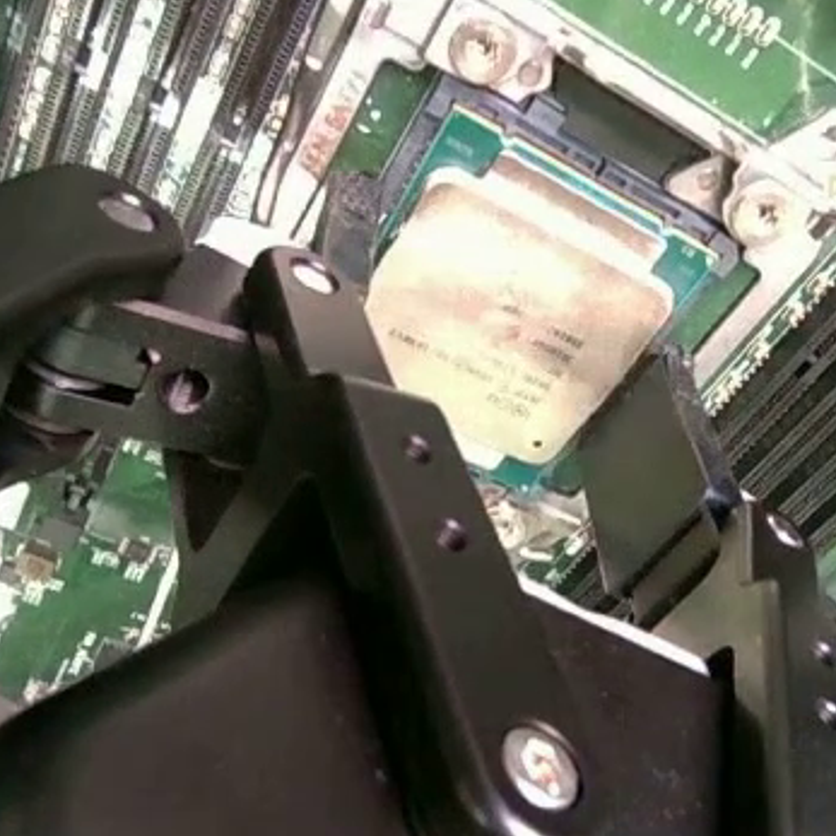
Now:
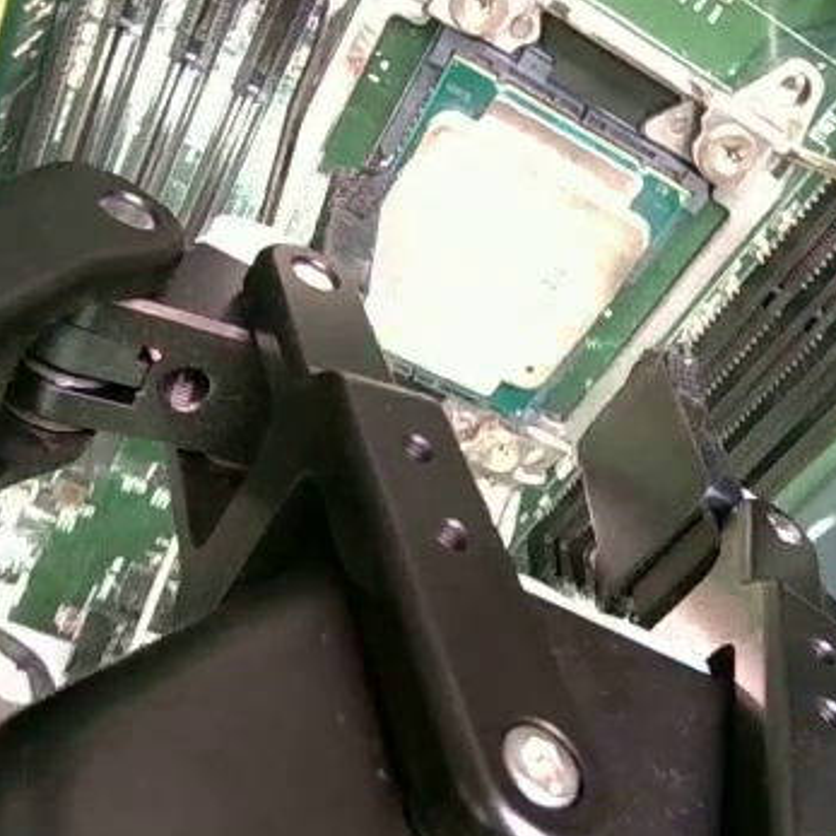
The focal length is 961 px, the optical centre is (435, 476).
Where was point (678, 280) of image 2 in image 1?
[703, 347]
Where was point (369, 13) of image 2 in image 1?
[358, 57]
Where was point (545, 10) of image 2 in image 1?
[558, 56]
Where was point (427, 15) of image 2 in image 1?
[424, 61]
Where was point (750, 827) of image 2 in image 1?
on the gripper
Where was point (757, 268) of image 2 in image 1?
[790, 332]
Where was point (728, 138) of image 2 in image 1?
[762, 196]
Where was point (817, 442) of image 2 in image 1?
out of view
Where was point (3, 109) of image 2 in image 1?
out of view
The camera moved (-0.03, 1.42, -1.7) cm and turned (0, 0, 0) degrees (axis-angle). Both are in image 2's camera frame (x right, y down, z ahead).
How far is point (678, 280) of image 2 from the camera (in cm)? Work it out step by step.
Same point in image 1: (703, 347)
Lens distortion: small
With the camera's turn undone = (703, 347) rotated by (0, 0, 0) degrees = (703, 347)
Parallax in y = 347 - 280 = 67 px
Pixels from centre = 347 - 476 = -129 px
Depth = (focal length * move down - pixels from centre * move ahead) / parallax = (961 * 1.42 - (-129) * (-1.7)) / 67 = (1364.62 - 219.3) / 67 = 1145.32 / 67 = 17.1 cm
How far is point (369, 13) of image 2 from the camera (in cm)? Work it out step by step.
Same point in image 1: (358, 57)
Lens distortion: small
With the camera's turn undone = (358, 57) rotated by (0, 0, 0) degrees = (358, 57)
Parallax in y = 57 - 13 = 44 px
Pixels from centre = 57 - 476 = -419 px
Depth = (focal length * move down - pixels from centre * move ahead) / parallax = (961 * 1.42 - (-419) * (-1.7)) / 44 = (1364.62 - 712.3) / 44 = 652.32 / 44 = 14.8 cm
